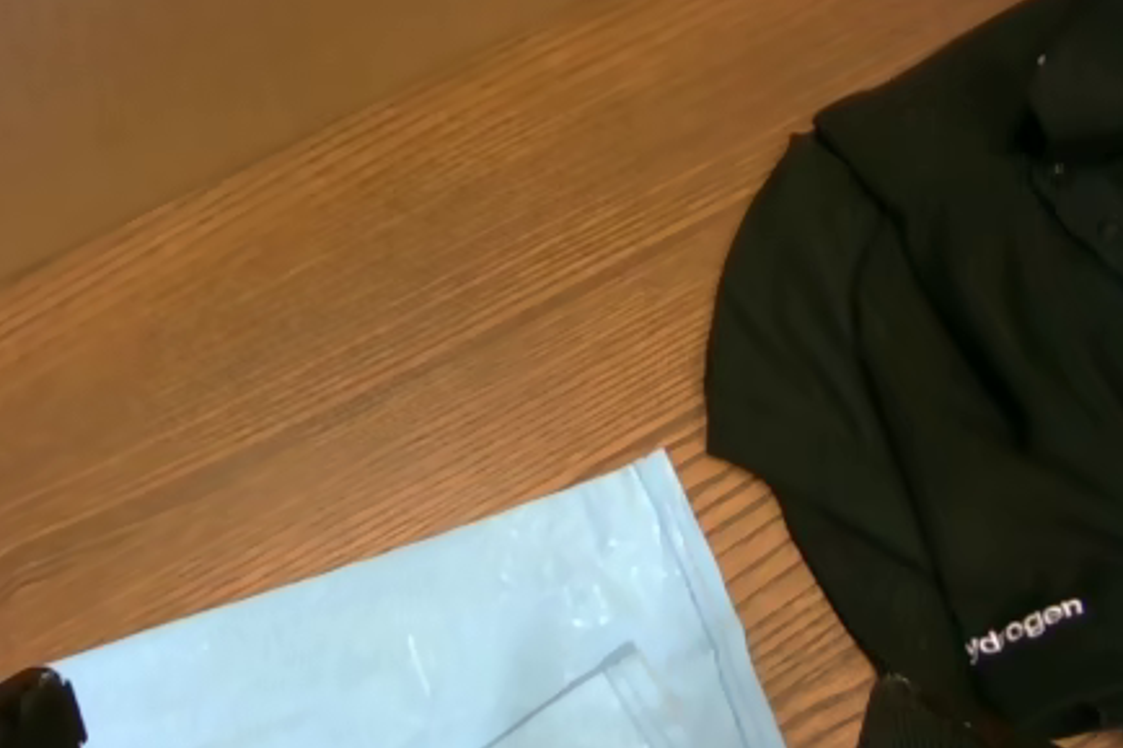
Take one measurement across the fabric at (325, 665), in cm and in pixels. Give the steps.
True size ≈ 29.2 cm
Endpoints: (55, 665), (751, 665)
Size in pixels = 751 − 55 = 696 px
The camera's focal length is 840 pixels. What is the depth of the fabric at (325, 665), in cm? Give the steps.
Depth = focal length × true size / size in pixels = 840 × 29.2 / 696 = 35.2 cm
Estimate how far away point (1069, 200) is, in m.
0.389
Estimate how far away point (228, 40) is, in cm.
40.9
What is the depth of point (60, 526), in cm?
39.0
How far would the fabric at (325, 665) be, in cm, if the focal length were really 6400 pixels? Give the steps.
Depth = focal length × true size / size in pixels = 6400 × 29.2 / 696 = 268.5 cm
